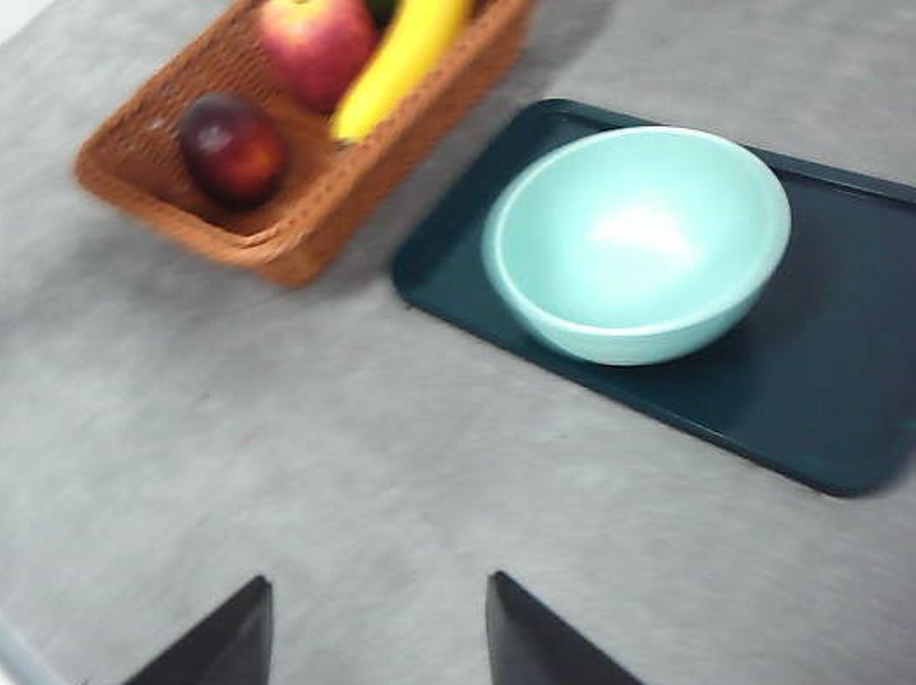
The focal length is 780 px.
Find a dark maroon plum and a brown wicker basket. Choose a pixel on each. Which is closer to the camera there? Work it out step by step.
Dark maroon plum: at (232, 151), depth ≈ 45.9 cm
Brown wicker basket: at (156, 168), depth ≈ 51.4 cm
Compare the depths: 45.9 < 51.4
Answer: dark maroon plum
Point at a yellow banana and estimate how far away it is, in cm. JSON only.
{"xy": [397, 66], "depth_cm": 45.6}
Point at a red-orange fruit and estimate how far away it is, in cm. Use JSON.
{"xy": [314, 42], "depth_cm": 48.0}
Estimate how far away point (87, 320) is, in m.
0.495
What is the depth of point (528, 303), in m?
0.341
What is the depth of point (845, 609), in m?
0.290
